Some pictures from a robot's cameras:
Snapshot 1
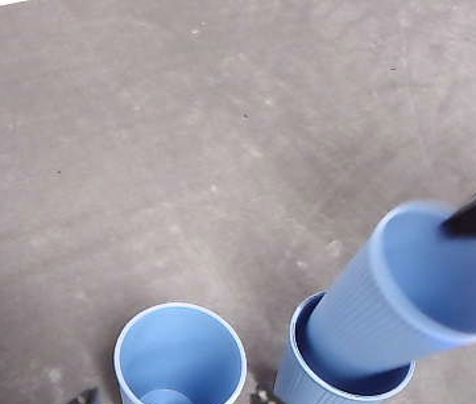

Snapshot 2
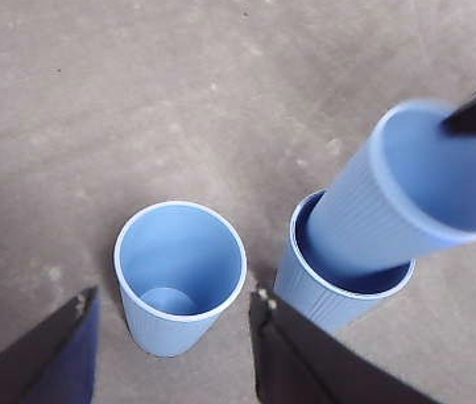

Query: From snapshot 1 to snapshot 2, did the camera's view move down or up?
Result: down
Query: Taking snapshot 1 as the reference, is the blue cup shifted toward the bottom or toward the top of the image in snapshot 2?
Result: toward the top
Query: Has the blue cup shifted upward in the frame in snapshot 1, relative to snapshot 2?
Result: no
